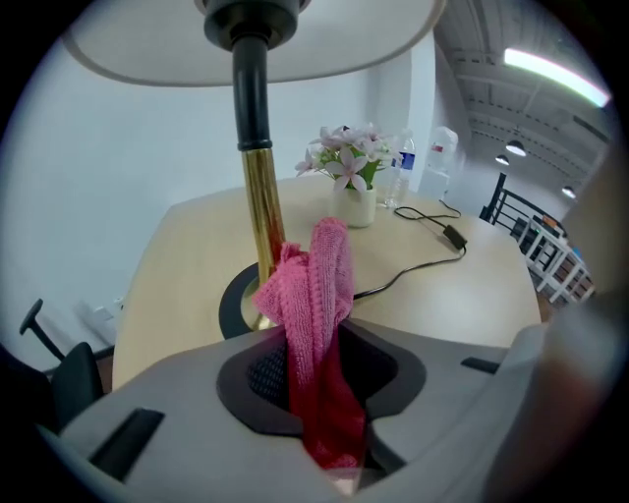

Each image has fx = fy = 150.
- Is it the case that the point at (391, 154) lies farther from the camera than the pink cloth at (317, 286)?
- Yes.
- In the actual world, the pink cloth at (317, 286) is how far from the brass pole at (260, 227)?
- 4.9 cm.
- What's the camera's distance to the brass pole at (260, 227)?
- 8.5 cm.
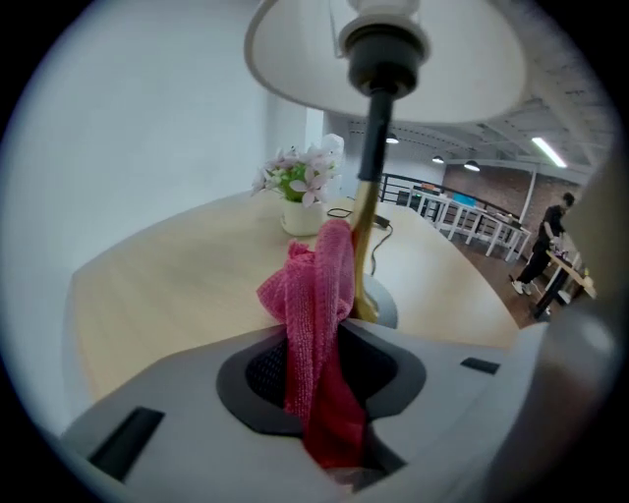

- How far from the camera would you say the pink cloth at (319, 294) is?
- 8.7 cm.
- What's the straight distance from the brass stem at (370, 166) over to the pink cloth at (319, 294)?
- 8.7 cm.
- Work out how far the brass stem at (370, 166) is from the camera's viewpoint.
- 8.5 cm.
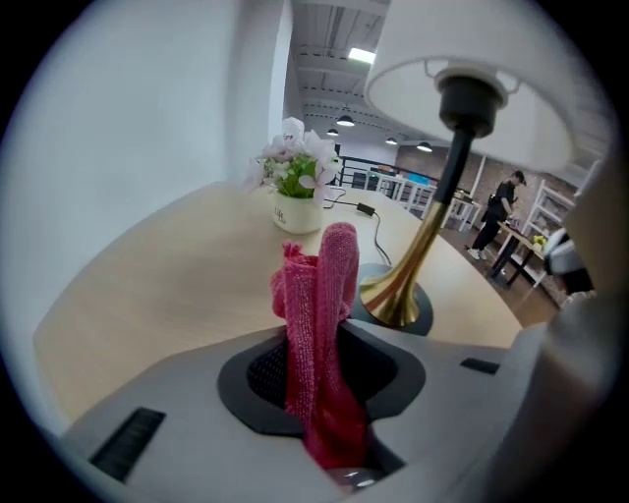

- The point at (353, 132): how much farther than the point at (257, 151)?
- 346.1 cm.
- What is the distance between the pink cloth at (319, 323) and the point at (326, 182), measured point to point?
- 24.2 cm.
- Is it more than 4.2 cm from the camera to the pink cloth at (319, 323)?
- Yes.
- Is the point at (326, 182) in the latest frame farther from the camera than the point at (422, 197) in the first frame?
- No.
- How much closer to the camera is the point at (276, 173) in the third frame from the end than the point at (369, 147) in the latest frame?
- 403.6 cm.
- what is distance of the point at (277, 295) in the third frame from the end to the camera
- 8.9 cm.
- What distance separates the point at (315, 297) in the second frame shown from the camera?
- 8.7 cm.
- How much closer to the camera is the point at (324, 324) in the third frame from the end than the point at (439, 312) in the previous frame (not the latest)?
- 8.3 cm.
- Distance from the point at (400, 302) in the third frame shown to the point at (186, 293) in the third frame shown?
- 27.6 cm.
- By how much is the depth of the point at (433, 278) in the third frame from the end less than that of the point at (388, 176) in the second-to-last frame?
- 301.2 cm.
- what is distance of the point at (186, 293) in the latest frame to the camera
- 16.2 cm.
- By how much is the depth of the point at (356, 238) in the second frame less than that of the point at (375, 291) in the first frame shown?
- 5.8 cm.
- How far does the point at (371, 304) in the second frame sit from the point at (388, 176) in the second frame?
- 395.7 cm.
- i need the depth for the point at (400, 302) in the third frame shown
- 14.7 cm.
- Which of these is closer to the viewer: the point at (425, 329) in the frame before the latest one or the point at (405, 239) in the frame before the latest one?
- The point at (425, 329) in the frame before the latest one.
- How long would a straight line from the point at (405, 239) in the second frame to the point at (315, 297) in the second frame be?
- 38.7 cm.
